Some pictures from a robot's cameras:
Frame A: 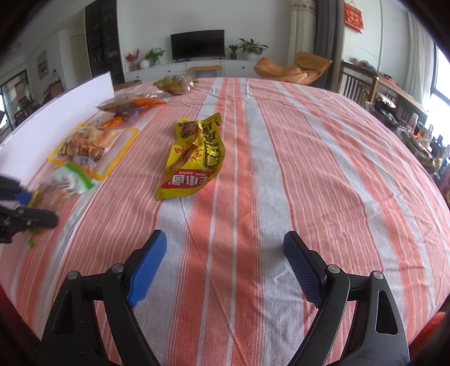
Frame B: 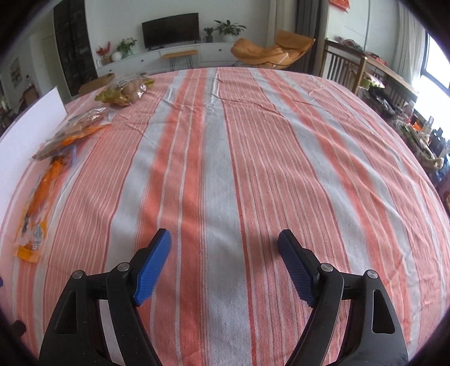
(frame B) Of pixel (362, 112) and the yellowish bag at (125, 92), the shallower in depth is the yellowish bag at (125, 92).
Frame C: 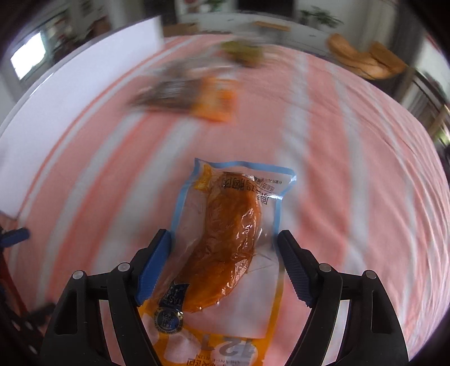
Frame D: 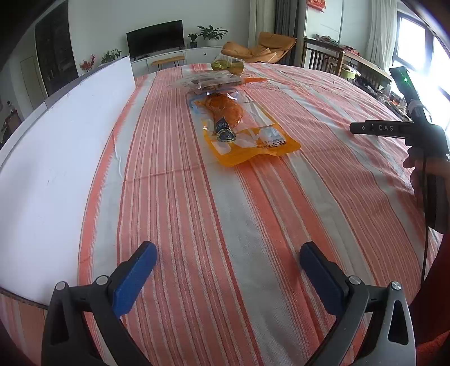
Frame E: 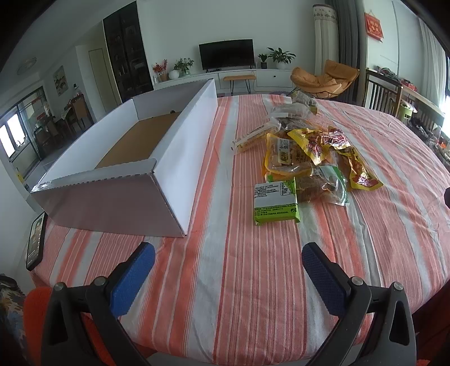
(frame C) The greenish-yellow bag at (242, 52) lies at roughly two hundred eleven millimetres from the camera.
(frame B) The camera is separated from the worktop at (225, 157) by one hundred seventy-one millimetres.
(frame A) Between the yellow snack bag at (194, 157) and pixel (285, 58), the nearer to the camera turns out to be the yellow snack bag at (194, 157).
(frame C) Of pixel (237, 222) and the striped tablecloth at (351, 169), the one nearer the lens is pixel (237, 222).
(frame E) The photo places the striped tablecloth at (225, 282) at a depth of one hundred sixty-one millimetres.
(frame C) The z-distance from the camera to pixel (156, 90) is one hundred ninety-three millimetres.
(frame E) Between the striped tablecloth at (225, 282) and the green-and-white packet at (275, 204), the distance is one hundred five millimetres.
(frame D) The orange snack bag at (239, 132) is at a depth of one hundred eighty-one millimetres.
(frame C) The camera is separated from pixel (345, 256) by one hundred millimetres.
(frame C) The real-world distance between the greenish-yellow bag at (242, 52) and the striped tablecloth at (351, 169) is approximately two hundred twenty-eight millimetres.
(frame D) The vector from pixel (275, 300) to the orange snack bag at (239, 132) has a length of one hundred sixty-two millimetres.
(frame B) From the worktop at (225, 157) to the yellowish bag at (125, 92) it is two hundred thirty-two millimetres.
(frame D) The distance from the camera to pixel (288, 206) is one hundred thirty-five millimetres.
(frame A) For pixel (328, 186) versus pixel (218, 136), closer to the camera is pixel (328, 186).
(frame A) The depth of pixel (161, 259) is one hundred two millimetres.
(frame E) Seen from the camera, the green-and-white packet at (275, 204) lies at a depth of two hundred millimetres.
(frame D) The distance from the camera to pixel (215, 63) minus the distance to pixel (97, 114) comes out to one hundred thirty-five millimetres.
